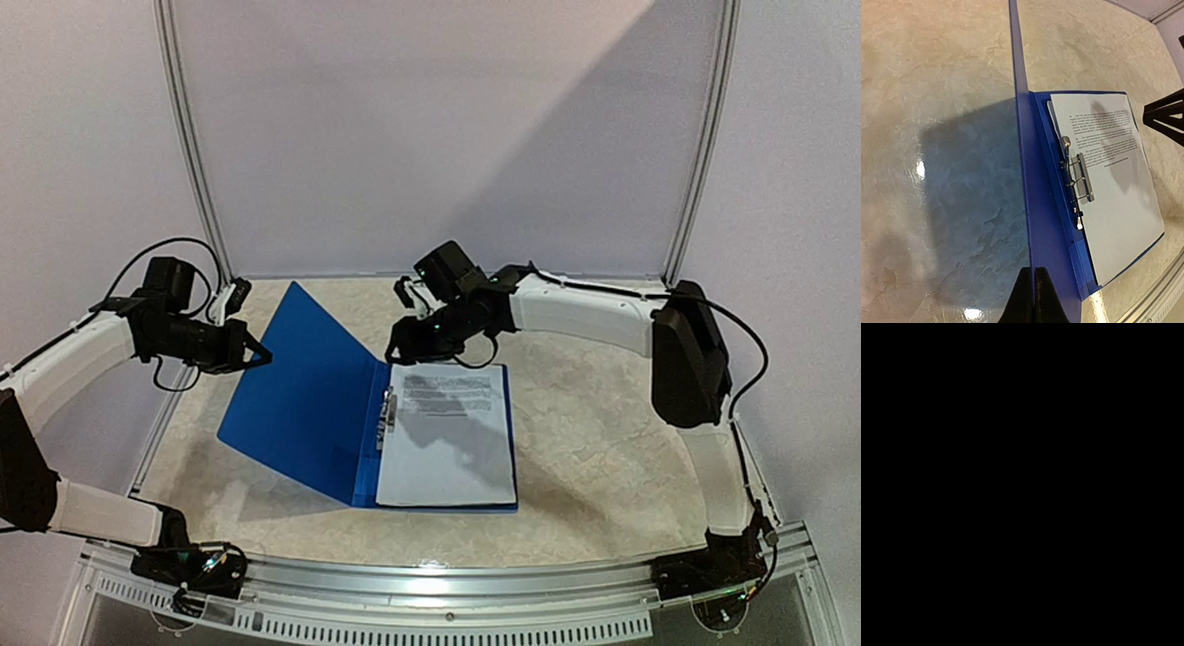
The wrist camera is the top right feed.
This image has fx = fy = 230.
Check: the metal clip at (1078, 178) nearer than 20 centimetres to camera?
no
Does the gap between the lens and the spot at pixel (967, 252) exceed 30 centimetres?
no
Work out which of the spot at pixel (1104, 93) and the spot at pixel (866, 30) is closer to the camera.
the spot at pixel (866, 30)
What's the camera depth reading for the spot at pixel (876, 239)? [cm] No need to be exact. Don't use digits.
nineteen centimetres
